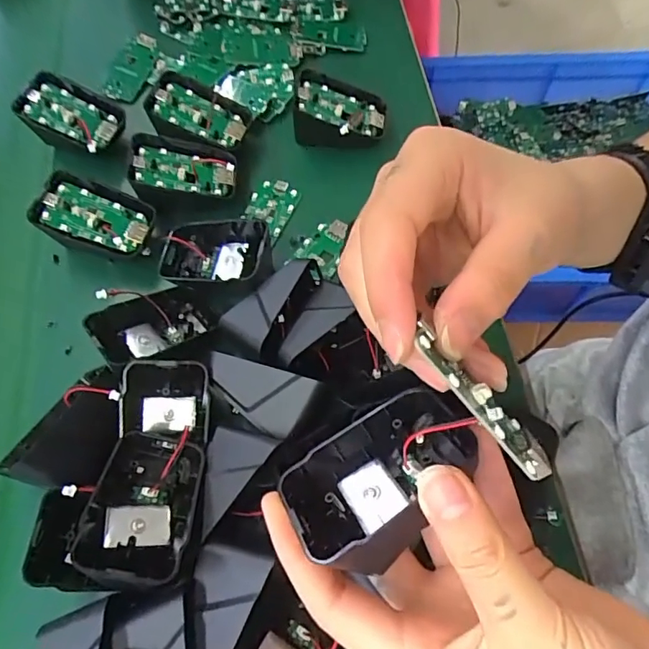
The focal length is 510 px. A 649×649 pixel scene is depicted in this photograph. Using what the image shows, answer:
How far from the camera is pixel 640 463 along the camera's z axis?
0.29 meters

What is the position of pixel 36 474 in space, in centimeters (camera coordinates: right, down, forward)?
(-14.0, 7.3, 24.9)

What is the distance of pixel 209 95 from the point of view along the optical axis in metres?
0.37

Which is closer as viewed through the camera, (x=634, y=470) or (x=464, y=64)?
(x=634, y=470)

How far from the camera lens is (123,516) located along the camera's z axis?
0.782 feet

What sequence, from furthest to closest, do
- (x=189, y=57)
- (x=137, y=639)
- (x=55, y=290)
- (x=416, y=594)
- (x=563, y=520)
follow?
(x=189, y=57), (x=55, y=290), (x=563, y=520), (x=137, y=639), (x=416, y=594)

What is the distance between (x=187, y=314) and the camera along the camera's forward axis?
0.33 metres

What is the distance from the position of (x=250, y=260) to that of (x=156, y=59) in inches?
8.99

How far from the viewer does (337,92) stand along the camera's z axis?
1.238ft

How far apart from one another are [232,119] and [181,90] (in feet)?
0.13

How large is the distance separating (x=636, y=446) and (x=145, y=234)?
0.33 meters

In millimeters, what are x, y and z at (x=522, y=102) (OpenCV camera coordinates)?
(319, -358, 827)

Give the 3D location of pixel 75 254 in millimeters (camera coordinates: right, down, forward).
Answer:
(-169, -47, 347)

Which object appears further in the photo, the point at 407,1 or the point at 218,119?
the point at 407,1

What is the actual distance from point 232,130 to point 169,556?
0.932 feet

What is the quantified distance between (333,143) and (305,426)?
0.23m

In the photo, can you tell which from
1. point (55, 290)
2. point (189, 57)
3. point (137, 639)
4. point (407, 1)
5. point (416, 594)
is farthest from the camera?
point (407, 1)

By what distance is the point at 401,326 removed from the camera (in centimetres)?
15.0

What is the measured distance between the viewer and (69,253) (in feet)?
1.14

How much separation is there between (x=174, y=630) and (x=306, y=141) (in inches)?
12.90

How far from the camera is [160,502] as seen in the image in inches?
9.94

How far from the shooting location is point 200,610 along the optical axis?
0.22 m

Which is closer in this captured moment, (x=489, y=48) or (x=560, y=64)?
(x=560, y=64)
